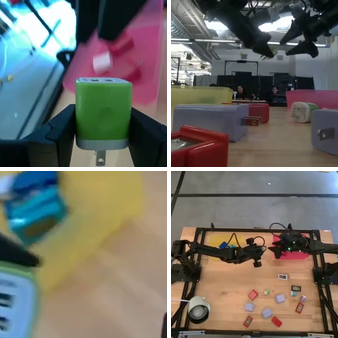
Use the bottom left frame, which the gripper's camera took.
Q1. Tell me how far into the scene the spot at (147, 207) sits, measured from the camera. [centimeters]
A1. 40.6 centimeters

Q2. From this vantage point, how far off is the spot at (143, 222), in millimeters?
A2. 395 millimeters

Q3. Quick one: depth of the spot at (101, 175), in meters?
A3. 0.461 meters

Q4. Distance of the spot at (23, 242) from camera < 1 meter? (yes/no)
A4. yes

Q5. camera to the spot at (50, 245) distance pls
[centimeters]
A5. 33.9 centimeters

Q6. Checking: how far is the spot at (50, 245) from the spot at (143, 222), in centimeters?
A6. 11.4 centimeters

